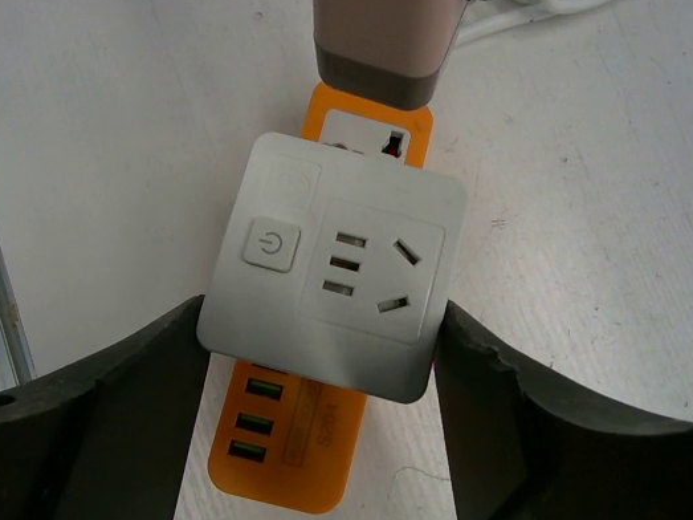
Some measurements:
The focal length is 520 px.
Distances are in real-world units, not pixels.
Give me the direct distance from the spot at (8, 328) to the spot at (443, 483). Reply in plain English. Approximately 189 millimeters.
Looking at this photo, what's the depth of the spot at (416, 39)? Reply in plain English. The camera is 94 millimeters from the spot at (416, 39).
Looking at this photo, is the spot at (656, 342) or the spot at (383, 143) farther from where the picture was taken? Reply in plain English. The spot at (656, 342), by depth.
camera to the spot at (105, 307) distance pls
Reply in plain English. About 211 millimeters.
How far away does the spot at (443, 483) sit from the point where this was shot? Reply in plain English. Maybe 214 millimeters.
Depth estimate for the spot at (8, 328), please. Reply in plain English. Estimated at 209 millimeters.
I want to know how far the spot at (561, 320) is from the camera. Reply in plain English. Approximately 229 millimeters.
